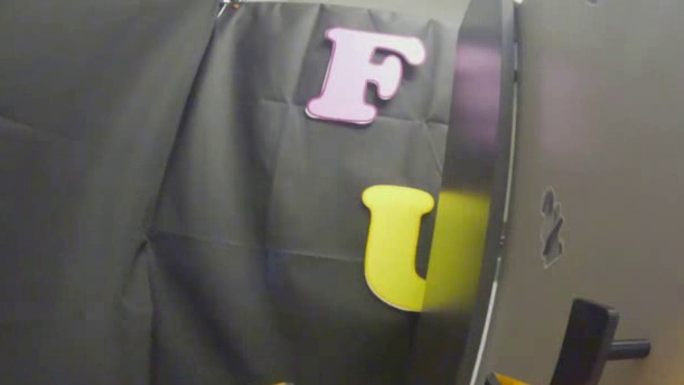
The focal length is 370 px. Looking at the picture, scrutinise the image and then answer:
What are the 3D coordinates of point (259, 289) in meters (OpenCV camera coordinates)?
(-0.226, 0.287, 0.903)

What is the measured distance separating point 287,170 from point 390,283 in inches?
17.34

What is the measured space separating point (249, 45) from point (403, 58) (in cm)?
51.8

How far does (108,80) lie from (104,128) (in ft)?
0.418

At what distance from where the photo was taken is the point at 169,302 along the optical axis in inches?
33.74

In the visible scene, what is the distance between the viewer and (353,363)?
85.8 cm

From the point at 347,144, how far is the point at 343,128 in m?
0.061

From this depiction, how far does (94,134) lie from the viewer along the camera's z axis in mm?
654

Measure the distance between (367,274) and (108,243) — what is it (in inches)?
25.84

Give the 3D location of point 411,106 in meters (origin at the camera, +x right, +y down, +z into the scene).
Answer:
(0.198, -0.288, 1.010)

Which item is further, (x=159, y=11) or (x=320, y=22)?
(x=320, y=22)

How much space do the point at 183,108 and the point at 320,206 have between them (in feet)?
1.825

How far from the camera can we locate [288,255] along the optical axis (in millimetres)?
925

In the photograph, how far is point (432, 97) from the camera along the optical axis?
3.313 ft

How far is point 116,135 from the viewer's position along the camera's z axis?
2.397ft

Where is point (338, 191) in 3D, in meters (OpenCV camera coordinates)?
(-0.010, -0.002, 0.959)

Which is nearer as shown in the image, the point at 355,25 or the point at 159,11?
the point at 159,11

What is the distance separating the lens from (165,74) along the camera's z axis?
2.902 feet

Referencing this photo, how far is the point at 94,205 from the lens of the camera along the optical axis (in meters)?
0.668

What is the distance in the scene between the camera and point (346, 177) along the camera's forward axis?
96.9 centimetres
